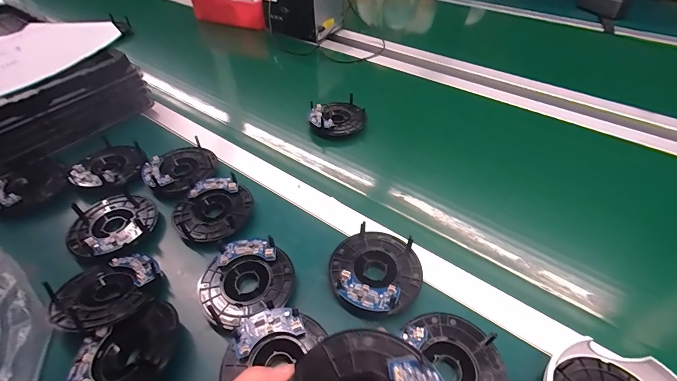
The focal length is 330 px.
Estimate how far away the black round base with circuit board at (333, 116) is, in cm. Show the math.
Edge pixels: (307, 117), (366, 117)
Real span ~ 10.7 cm
Span in the image = 366 - 307 = 59 px
Distance = focal length * real span / span in the image = 330 * 10.7 / 59 = 59.8 cm
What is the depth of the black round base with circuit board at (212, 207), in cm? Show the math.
Edge pixels: (183, 240), (244, 186)
Real span ~ 10.7 cm
Span in the image = sqrt((244 - 183)**2 + (240 - 186)**2) = 81 px
Distance = focal length * real span / span in the image = 330 * 10.7 / 81 = 43.6 cm
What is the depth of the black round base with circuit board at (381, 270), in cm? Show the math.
Edge pixels: (364, 221), (364, 318)
Real span ~ 11.0 cm
Span in the image = 318 - 221 = 97 px
Distance = focal length * real span / span in the image = 330 * 11.0 / 97 = 37.4 cm
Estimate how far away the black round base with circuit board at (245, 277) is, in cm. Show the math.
Edge pixels: (199, 301), (290, 259)
Real span ~ 11.1 cm
Span in the image = sqrt((290 - 199)**2 + (301 - 259)**2) = 100 px
Distance = focal length * real span / span in the image = 330 * 11.1 / 100 = 36.6 cm
